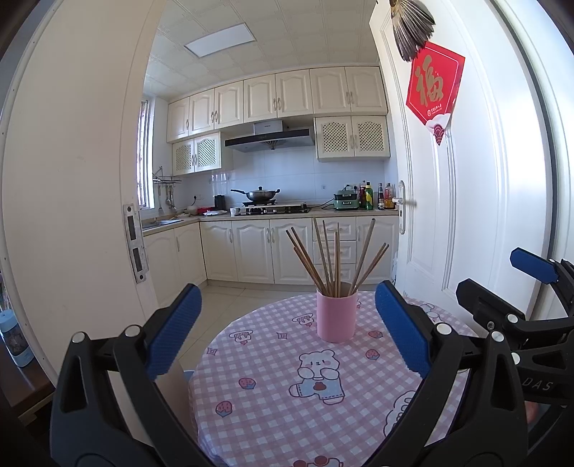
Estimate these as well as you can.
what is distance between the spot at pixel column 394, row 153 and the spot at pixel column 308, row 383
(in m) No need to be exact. ~2.1 m
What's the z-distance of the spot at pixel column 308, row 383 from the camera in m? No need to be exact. ~0.3 m
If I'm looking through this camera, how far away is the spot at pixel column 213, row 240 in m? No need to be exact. ~2.3 m
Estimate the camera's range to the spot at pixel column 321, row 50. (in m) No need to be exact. ~1.6 m
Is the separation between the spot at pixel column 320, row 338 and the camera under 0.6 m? yes
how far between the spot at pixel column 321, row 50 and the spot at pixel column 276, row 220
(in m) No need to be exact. ~1.7 m
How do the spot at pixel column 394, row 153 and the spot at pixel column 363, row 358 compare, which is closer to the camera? the spot at pixel column 363, row 358
